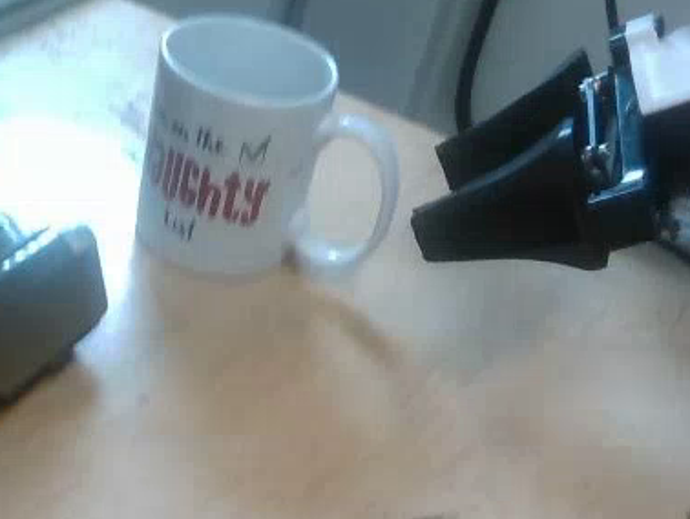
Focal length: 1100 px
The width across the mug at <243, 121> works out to 11.4 cm.
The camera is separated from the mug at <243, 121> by 47.0 cm.
